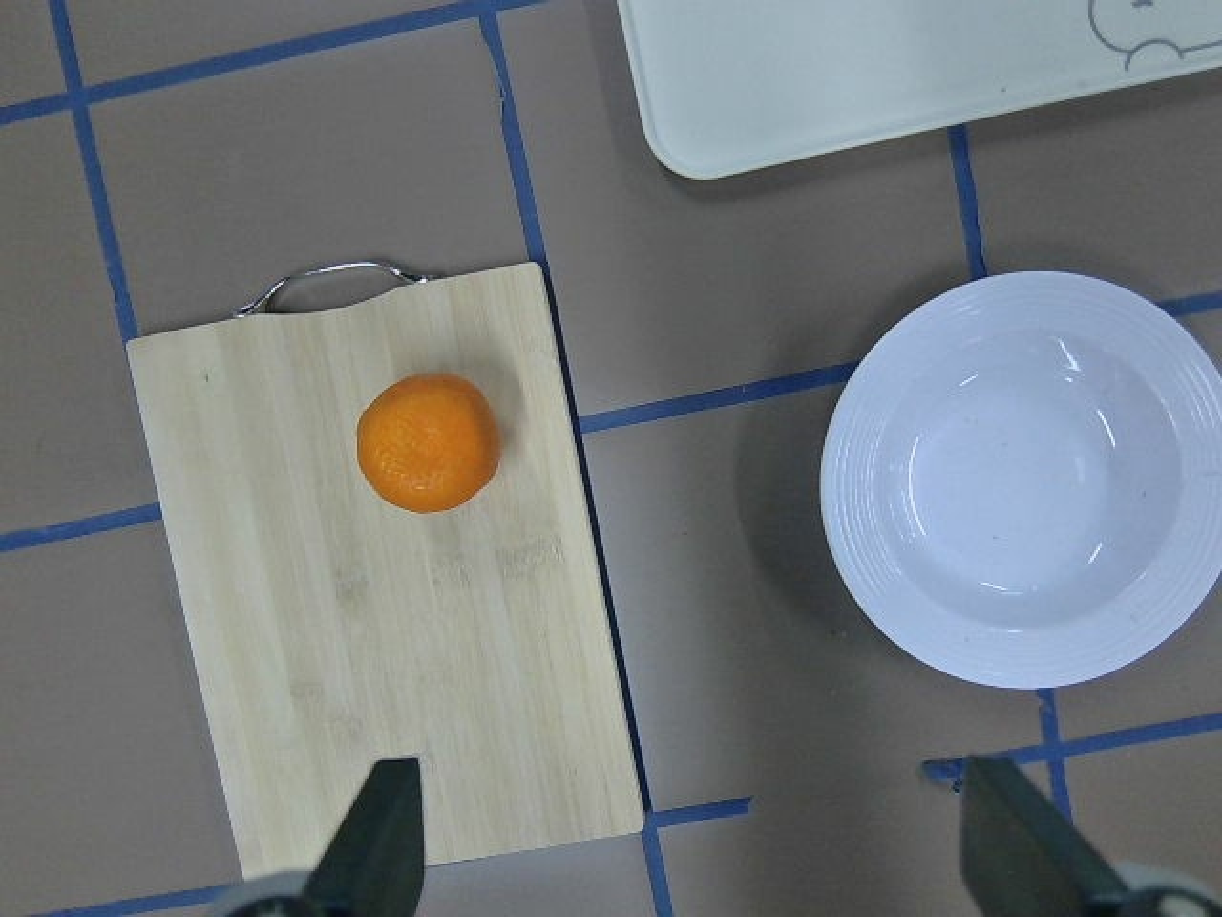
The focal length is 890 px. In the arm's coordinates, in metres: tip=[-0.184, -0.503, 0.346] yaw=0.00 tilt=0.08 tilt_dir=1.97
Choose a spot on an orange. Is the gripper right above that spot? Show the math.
Orange: pixel (426, 434)
Going straight down, the gripper lands at: (662, 537)
Error right in the picture ≈ -0.114 m
Error up in the picture ≈ 0.062 m
Picture right, in the arm's axes = (cos(yaw), sin(yaw)) = (cos(0.00), sin(0.00)) = (1.000, 0.000)
Picture up, in the arm's axes = (-sin(yaw), cos(yaw)) = (0.000, 1.000)
Move = error right * picture right + error up * picture up = -0.114 * (1.000, 0.000) + 0.062 * (0.000, 1.000) = (-0.114, 0.062) m
Target = tip + move = (-0.184, -0.503) + (-0.114, 0.062) = (-0.298, -0.441) m
Length of the move = sqrt((-0.114)^2 + 0.062^2) = 0.130 m
Lined up (within 0.02 m)? 0.130 >= 0.02, so no
